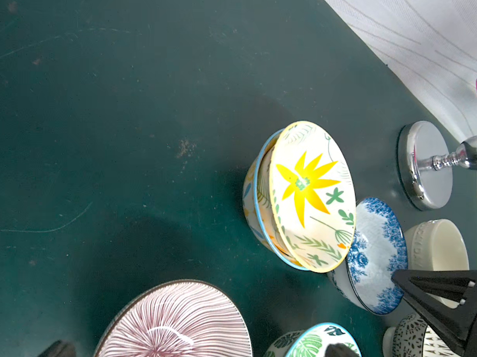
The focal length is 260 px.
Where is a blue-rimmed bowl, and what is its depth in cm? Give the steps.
Position in the image: (377, 255)
Edge pixels: (357, 305), (394, 215)
Span in the image = sqrt((394 - 357)^2 + (305 - 215)^2) = 97 px
Real span: about 11.1 cm
Distance = focal length * real span / span in the image = 260 * 11.1 / 97 = 29.8 cm
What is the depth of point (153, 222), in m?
0.221
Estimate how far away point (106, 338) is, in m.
0.142
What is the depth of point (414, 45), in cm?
43.8
